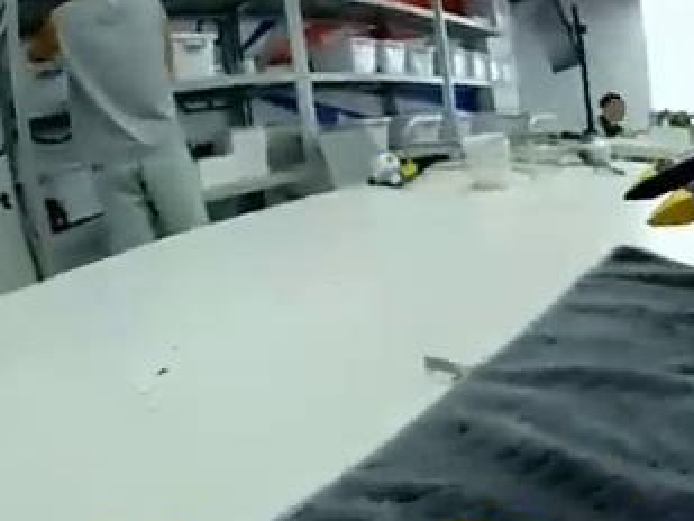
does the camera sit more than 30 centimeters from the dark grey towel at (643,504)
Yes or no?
no
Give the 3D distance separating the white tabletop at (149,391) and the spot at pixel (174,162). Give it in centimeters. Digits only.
149.8
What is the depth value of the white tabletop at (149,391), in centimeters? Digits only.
34.9
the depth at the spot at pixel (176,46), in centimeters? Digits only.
202.0
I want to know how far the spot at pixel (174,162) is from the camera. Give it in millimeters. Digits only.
1684
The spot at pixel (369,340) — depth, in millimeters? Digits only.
403
